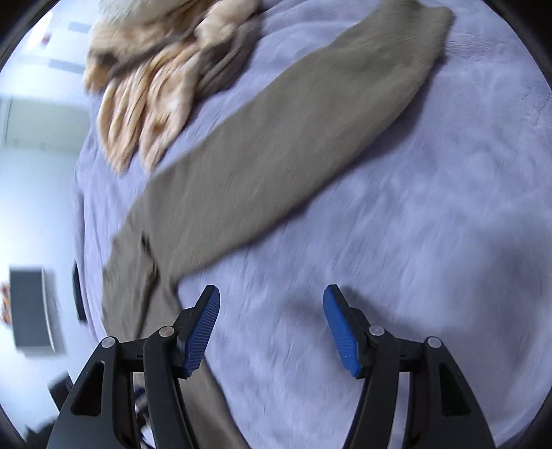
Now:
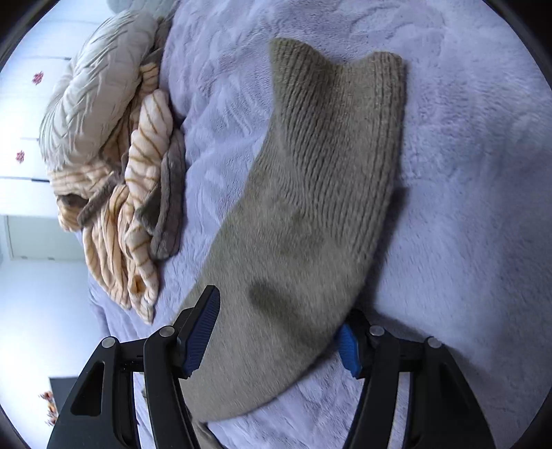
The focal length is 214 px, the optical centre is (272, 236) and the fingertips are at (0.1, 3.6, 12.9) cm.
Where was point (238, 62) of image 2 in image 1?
out of view
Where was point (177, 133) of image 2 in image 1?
[257, 16]
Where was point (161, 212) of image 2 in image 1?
[227, 56]
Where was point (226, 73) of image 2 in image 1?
out of view
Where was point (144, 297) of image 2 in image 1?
[159, 138]
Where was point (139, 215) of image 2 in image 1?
[205, 51]
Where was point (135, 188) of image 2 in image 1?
[210, 33]
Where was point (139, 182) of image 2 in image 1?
[215, 29]
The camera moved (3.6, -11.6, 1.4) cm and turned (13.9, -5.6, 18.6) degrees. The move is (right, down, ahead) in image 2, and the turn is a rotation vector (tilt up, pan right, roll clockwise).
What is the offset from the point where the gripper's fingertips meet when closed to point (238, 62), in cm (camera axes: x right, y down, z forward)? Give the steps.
In image 1: out of view, so can't triangulate
Estimated depth ~ 14.0 cm
Right of the camera ~ -3.0 cm
Down from the camera ~ -15.3 cm
Offset = (right, down, depth) - fingertips = (-3.0, -15.3, 14.0) - (0.1, 3.6, 12.9) = (-3.1, -18.9, 1.1) cm
Between the fingers? no
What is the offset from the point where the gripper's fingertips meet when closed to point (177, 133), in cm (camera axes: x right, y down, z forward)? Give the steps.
In image 1: (257, 16)
Lens distortion: too large to triangulate
Estimated depth ~ 25.1 cm
Right of the camera ~ -13.2 cm
Down from the camera ~ -14.2 cm
Offset = (right, down, depth) - fingertips = (-13.2, -14.2, 25.1) - (0.1, 3.6, 12.9) = (-13.3, -17.8, 12.2) cm
Between the fingers? no
